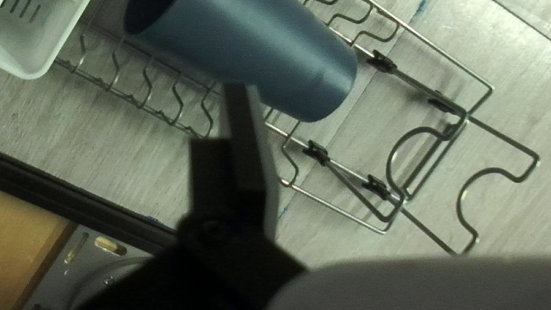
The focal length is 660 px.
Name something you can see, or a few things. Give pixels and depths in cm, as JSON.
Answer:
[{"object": "cup", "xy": [259, 34], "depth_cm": 40.6}]

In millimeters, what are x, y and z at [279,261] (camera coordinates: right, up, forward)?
(0, -16, 102)

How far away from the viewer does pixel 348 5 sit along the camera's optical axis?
1.715 ft

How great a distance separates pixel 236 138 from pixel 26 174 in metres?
0.403

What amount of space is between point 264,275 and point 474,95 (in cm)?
52.9

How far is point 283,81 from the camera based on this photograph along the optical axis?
1.406ft

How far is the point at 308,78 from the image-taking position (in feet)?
1.419

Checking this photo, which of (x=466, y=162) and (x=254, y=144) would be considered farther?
(x=466, y=162)

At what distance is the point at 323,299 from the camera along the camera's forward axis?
0.080m

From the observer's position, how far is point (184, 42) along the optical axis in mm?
395

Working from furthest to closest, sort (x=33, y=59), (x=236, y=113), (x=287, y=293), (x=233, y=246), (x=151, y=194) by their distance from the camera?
(x=151, y=194)
(x=33, y=59)
(x=236, y=113)
(x=233, y=246)
(x=287, y=293)

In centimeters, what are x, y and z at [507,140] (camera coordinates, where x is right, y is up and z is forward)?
(20.3, 1.4, 62.5)

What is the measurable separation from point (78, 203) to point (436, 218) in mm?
324

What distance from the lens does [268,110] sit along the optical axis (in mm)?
526

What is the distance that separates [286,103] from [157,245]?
191mm

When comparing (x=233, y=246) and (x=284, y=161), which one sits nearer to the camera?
(x=233, y=246)

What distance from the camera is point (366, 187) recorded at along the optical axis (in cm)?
59.0

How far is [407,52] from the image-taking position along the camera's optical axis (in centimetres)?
55.7
